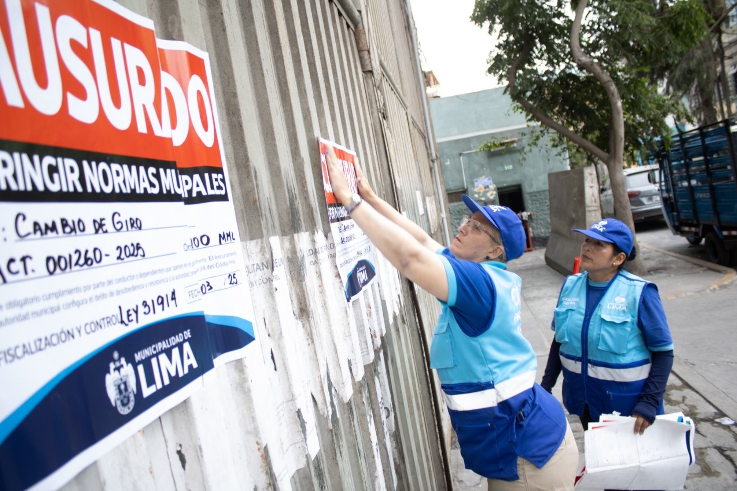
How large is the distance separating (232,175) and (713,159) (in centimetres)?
1101

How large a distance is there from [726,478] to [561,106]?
978cm

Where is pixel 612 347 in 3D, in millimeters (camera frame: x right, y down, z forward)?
(1348, 564, 2980)

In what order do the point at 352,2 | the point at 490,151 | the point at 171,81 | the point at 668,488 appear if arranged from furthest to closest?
the point at 490,151 > the point at 352,2 > the point at 668,488 > the point at 171,81

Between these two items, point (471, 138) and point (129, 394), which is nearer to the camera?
point (129, 394)

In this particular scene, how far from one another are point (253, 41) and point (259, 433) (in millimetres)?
1182

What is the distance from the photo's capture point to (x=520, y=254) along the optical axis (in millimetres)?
2539

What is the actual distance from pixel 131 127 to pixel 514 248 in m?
1.88

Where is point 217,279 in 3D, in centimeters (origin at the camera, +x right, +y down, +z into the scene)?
(-34, 8, 123)

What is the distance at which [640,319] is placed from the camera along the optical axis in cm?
295

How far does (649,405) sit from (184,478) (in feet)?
8.42

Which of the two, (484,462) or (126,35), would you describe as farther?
(484,462)

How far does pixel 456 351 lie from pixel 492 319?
25 cm

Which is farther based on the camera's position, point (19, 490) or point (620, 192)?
point (620, 192)

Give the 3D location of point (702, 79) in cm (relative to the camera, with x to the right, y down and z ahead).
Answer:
(1089, -541, 1758)

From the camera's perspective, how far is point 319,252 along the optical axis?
2010 millimetres

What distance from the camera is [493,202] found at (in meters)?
18.6

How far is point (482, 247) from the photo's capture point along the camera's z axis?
8.13ft

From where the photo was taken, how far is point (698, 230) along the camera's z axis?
11.3 meters

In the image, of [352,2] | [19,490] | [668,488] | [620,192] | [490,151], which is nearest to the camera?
[19,490]

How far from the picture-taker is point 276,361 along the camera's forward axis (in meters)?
1.53

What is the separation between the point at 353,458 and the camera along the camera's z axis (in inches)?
80.1

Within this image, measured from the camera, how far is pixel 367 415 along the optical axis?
2305 mm
